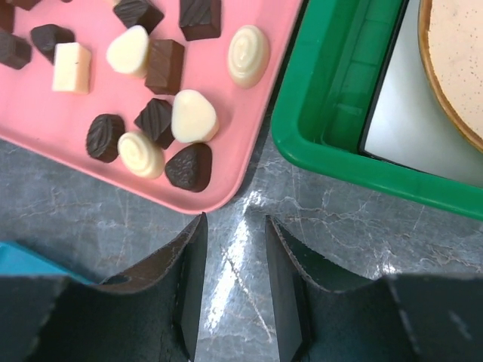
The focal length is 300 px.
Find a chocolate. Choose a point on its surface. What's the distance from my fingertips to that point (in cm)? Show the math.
Where the fingertips would meet: pixel (236, 223), depth ≈ 14.9 cm
Chocolate: pixel (167, 53), depth ≈ 19.5 cm
Forward = object depth − fingertip depth = 19.5 − 14.9 = 4.6 cm
Right of the fingertips ≈ -4.7 cm
Down from the fingertips ≈ -10.6 cm
Total distance = √(forward² + right² + down²) = √(4.6² + (-4.7)² + (-10.6)²) = 12.5 cm
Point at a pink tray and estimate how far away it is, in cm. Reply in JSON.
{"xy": [47, 122], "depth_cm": 24.1}
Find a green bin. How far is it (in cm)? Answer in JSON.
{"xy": [346, 38], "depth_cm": 17.6}
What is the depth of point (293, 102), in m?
0.128
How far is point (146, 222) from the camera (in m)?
0.215
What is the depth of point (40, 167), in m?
0.244
